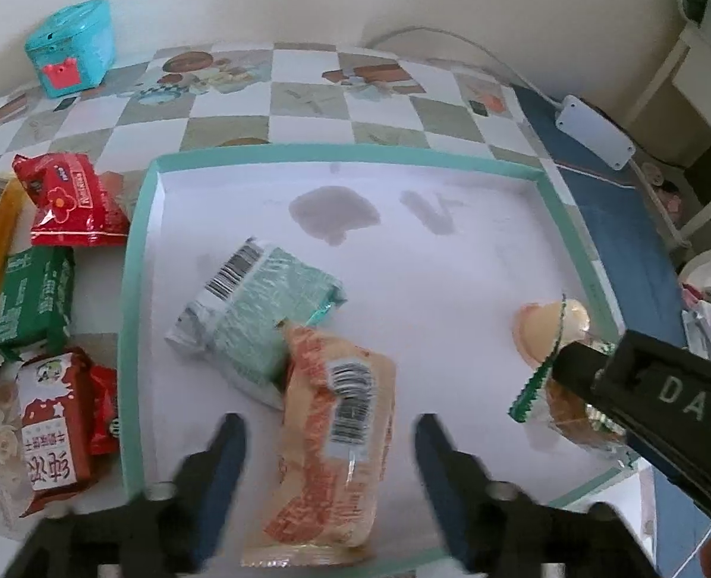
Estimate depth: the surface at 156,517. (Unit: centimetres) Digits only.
5.5
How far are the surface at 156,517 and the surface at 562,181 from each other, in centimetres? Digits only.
40.6
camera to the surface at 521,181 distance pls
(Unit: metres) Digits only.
0.273
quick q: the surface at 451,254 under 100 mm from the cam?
Nope.
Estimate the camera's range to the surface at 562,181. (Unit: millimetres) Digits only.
325
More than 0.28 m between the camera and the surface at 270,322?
Nope.
